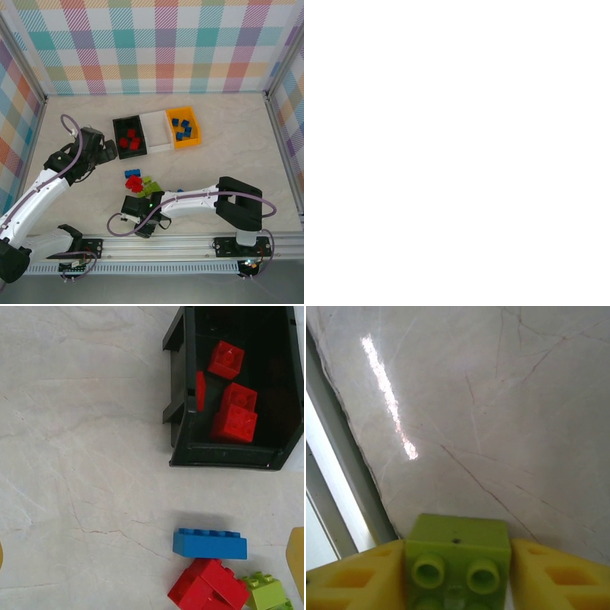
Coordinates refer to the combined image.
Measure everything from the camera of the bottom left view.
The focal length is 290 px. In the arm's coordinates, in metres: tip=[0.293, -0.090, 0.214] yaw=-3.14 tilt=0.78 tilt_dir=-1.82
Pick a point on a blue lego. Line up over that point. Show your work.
Blue lego: pixel (210, 543)
Going straight down, the gripper lands at: (93, 530)
Error right in the picture ≈ 0.105 m
Error up in the picture ≈ -0.013 m
Picture right, in the arm's axes = (cos(yaw), sin(yaw)) = (cos(-3.14), sin(-3.14)) = (-1.000, -0.002)
Picture up, in the arm's axes = (-sin(yaw), cos(yaw)) = (0.002, -1.000)
Move = error right × picture right + error up × picture up = 0.105 × (-1.000, -0.002) + (-0.013) × (0.002, -1.000) = (-0.105, 0.013) m
Target = tip + move = (0.293, -0.090) + (-0.105, 0.013) = (0.188, -0.077) m
Length of the move = √((-0.105)² + 0.013²) = 0.106 m
Lined up already (within 0.02 m)? 0.106 ≥ 0.02, so no
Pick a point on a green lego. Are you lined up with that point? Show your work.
Green lego: pixel (266, 592)
Going straight down, the gripper lands at: (93, 530)
Error right in the picture ≈ 0.157 m
Error up in the picture ≈ -0.057 m
Picture right, in the arm's axes = (cos(yaw), sin(yaw)) = (cos(-3.14), sin(-3.14)) = (-1.000, -0.002)
Picture up, in the arm's axes = (-sin(yaw), cos(yaw)) = (0.002, -1.000)
Move = error right × picture right + error up × picture up = 0.157 × (-1.000, -0.002) + (-0.057) × (0.002, -1.000) = (-0.157, 0.057) m
Target = tip + move = (0.293, -0.090) + (-0.157, 0.057) = (0.136, -0.033) m
Length of the move = √((-0.157)² + 0.057²) = 0.167 m
Lined up (within 0.02 m)? 0.167 ≥ 0.02, so no
